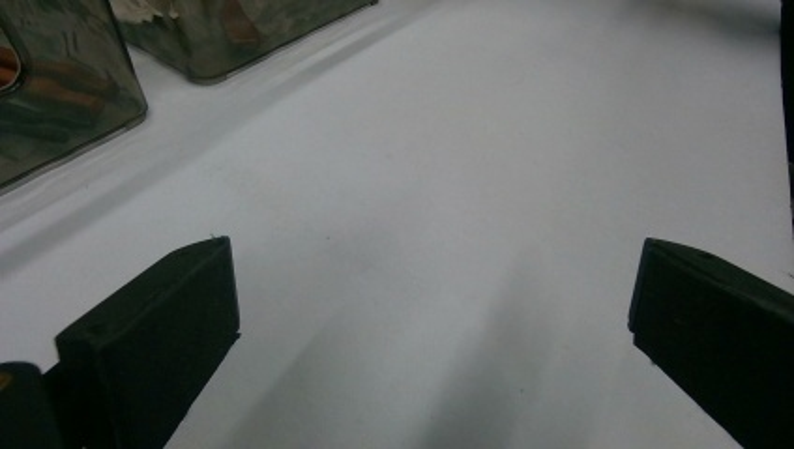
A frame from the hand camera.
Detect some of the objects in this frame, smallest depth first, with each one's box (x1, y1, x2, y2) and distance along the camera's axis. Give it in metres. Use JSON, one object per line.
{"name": "transparent plastic container", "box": [0, 0, 146, 191], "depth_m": 0.138}
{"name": "transparent plastic container", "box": [110, 0, 376, 84], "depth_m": 0.178}

